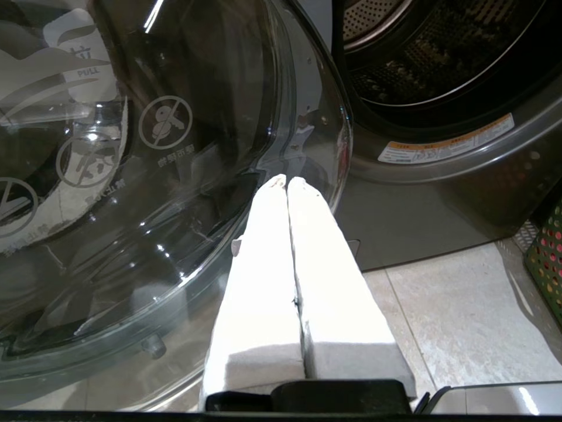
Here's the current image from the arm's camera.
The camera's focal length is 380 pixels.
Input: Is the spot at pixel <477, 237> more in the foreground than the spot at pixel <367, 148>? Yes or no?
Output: No
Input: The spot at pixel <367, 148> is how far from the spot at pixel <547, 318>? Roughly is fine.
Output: Best guess: 57 centimetres.
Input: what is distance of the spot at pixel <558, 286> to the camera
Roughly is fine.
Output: Somewhere near 83 centimetres.
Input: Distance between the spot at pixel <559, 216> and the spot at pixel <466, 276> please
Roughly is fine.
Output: Roughly 22 centimetres in a straight line.
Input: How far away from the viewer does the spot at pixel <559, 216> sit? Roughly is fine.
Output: Roughly 81 centimetres from the viewpoint.
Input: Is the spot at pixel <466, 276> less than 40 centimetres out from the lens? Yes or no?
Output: No
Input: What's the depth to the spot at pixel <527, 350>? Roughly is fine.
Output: Approximately 80 centimetres.
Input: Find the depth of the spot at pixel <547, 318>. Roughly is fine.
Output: It's roughly 85 centimetres from the lens.
